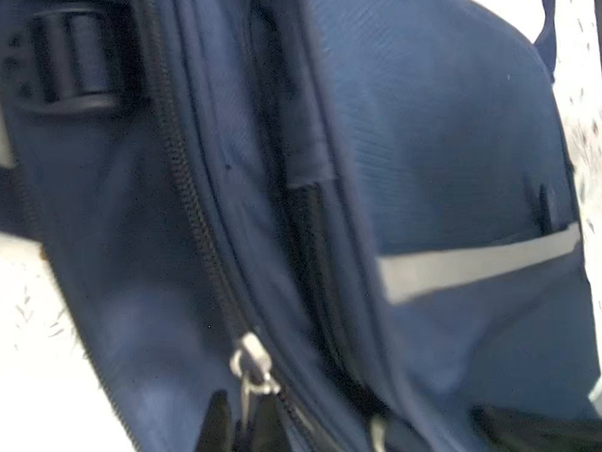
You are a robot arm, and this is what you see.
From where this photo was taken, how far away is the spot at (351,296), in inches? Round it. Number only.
4
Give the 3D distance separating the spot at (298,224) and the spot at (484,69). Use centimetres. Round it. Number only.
12
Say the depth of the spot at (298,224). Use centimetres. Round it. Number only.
10
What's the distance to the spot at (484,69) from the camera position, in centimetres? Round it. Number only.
17
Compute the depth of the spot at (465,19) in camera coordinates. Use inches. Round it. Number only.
7
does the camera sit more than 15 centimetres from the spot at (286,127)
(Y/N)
N.
